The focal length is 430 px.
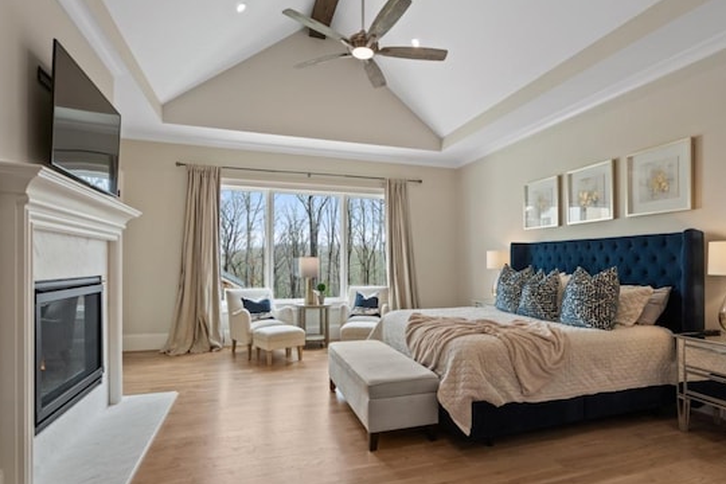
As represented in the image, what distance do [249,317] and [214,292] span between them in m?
0.84

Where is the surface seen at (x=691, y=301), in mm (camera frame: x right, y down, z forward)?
(2548, 463, 3144)

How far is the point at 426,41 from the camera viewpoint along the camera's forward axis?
15.7ft

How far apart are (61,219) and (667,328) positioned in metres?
4.32

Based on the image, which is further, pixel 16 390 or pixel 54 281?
pixel 54 281

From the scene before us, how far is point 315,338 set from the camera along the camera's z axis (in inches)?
233

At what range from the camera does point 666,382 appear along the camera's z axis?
3.08 meters

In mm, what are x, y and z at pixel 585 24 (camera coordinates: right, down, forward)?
(1822, -1773, 3411)

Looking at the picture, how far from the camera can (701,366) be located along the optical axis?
2.83m

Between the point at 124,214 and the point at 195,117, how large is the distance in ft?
7.21

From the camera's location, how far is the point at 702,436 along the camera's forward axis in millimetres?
2780

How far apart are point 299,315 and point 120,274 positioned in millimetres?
2774

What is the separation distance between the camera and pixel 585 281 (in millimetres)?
3527

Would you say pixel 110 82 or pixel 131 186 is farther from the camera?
pixel 131 186

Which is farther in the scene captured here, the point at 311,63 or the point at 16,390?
the point at 311,63

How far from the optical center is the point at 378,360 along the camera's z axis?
10.4 feet

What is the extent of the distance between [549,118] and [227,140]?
4128 millimetres

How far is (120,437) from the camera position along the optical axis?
9.72 ft

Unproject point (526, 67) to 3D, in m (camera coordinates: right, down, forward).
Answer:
(1.64, -1.74, 4.20)

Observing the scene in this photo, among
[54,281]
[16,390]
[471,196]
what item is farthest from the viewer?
[471,196]

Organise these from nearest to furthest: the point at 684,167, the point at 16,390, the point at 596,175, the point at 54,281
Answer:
1. the point at 16,390
2. the point at 54,281
3. the point at 684,167
4. the point at 596,175

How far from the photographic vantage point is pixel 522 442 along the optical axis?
2771 millimetres

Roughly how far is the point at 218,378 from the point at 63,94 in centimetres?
292
